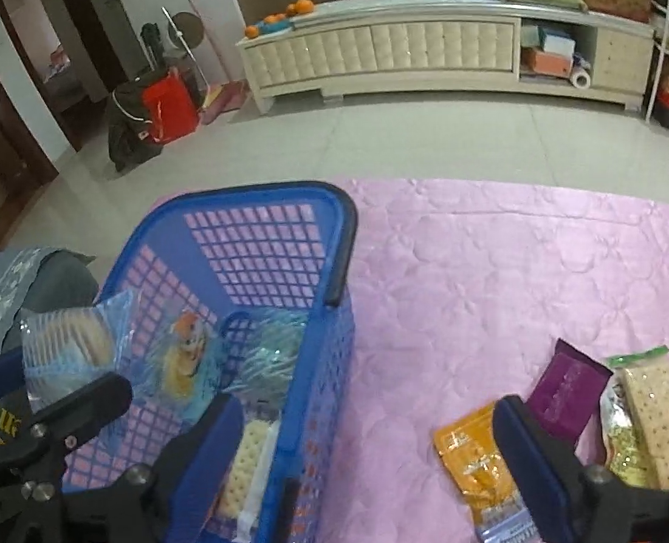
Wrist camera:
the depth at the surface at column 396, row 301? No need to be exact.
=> 30 centimetres.
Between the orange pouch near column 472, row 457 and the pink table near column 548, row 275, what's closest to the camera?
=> The orange pouch.
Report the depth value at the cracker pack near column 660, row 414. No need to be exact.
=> 17 centimetres.
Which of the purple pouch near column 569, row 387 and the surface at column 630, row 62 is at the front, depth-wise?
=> The purple pouch near column 569, row 387.
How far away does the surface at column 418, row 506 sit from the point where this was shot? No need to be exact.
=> 20 centimetres.
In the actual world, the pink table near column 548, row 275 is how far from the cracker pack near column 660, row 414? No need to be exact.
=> 15 centimetres.
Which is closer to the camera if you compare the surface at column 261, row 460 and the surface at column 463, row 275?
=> The surface at column 261, row 460.
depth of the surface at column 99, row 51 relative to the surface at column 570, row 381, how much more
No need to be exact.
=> 208 centimetres.
